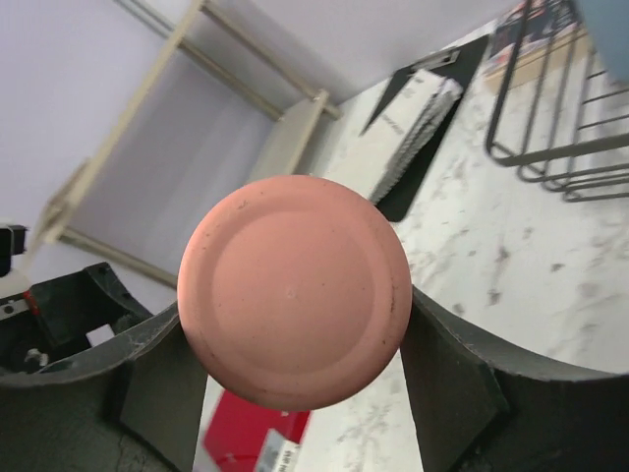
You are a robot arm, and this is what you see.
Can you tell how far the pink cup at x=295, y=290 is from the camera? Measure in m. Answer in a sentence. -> Its depth is about 0.096 m.
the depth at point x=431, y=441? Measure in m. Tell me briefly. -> Roughly 0.100 m from the viewpoint.
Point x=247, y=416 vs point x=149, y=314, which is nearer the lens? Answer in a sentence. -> That's point x=149, y=314.
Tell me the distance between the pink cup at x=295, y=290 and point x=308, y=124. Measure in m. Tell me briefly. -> Around 0.714 m.
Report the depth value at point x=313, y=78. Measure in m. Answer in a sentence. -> It's roughly 0.823 m from the lens.
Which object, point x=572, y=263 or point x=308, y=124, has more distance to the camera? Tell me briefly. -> Point x=308, y=124, I'd say.
